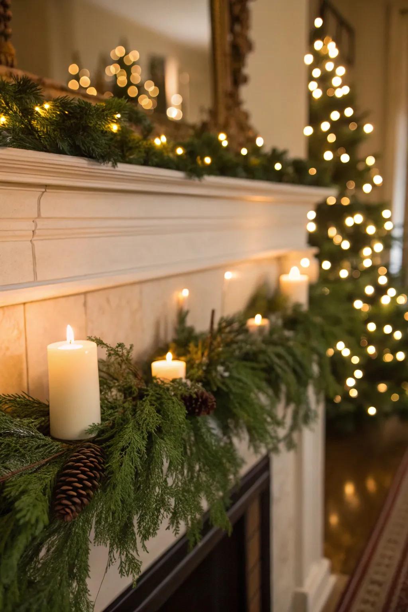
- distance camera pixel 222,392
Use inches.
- 59.6 inches
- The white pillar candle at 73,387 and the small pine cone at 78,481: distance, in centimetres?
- 14.7 centimetres
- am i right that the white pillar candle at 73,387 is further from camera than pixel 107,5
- No
